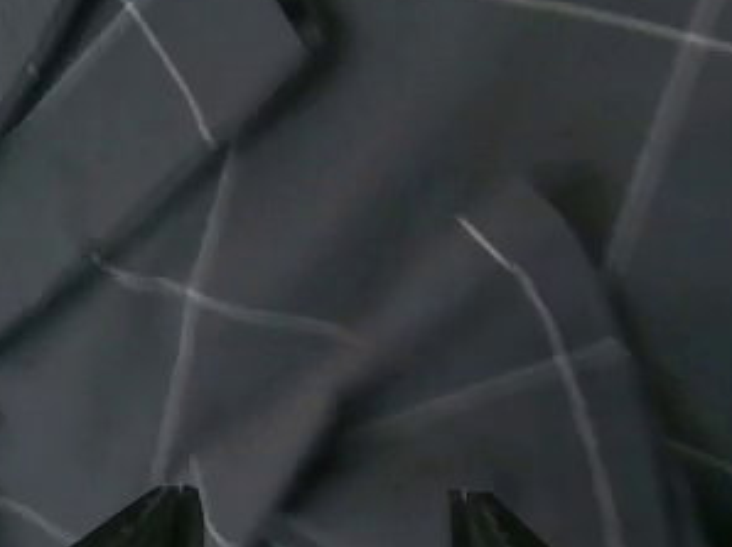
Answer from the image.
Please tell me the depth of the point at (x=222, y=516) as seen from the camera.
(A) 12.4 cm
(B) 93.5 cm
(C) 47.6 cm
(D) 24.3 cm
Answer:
(D) 24.3 cm
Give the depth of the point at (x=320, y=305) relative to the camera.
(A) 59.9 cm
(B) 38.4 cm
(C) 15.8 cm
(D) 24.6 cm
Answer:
(D) 24.6 cm
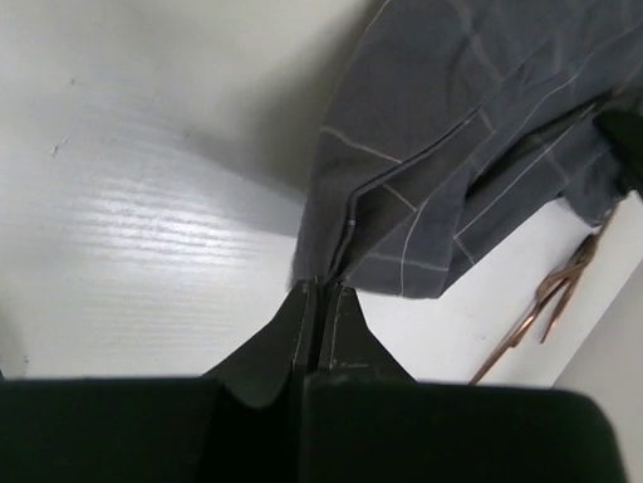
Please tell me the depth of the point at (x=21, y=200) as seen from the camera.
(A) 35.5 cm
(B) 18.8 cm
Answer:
(B) 18.8 cm
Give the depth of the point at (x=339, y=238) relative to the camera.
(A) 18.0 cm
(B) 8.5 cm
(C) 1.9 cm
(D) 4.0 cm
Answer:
(A) 18.0 cm
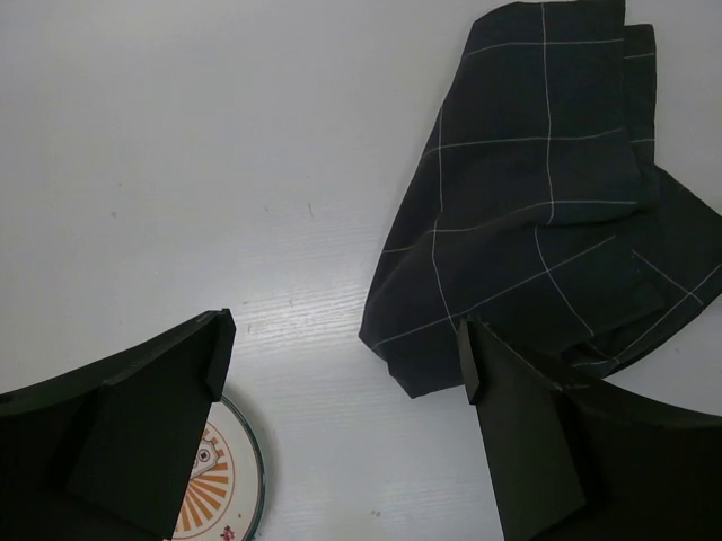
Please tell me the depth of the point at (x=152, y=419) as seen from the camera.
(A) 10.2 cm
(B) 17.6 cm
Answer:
(A) 10.2 cm
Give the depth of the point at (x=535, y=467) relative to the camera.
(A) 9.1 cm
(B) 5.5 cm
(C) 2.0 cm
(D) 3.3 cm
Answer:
(A) 9.1 cm
